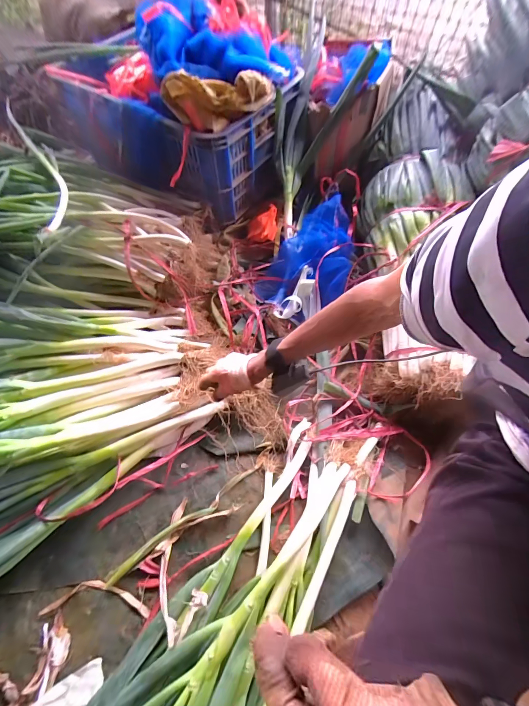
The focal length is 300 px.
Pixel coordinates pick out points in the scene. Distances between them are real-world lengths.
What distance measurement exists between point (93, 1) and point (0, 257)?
1.078 meters

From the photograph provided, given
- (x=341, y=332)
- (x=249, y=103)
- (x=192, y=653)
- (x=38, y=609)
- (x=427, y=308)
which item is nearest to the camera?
(x=427, y=308)

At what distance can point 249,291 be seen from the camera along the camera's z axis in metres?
0.762

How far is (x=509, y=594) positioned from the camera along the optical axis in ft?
0.763

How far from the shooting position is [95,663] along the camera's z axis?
0.496 m

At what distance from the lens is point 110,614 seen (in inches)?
20.84

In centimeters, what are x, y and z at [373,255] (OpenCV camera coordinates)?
(26.8, -23.8, 73.7)

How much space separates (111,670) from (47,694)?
0.089 meters

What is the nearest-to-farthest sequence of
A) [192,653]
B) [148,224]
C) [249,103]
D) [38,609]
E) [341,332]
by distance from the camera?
1. [341,332]
2. [192,653]
3. [38,609]
4. [249,103]
5. [148,224]

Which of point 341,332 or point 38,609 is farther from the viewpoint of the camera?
point 38,609

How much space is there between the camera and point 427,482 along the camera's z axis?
587mm

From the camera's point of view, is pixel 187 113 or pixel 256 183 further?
pixel 256 183

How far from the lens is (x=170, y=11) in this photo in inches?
25.23

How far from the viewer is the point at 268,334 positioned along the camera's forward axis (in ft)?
2.412

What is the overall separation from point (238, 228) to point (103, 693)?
0.981 metres

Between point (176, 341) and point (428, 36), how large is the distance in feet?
4.454

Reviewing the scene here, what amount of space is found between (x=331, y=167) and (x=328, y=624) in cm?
102.2

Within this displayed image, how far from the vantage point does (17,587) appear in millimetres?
539

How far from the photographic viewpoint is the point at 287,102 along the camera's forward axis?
76.4 cm

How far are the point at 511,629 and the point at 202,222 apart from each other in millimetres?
851

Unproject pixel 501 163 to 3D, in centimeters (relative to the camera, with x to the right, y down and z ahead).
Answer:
(48.8, -39.0, 62.0)

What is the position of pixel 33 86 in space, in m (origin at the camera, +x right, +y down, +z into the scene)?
(-0.851, -0.981, 1.109)

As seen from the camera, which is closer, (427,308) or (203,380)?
(427,308)
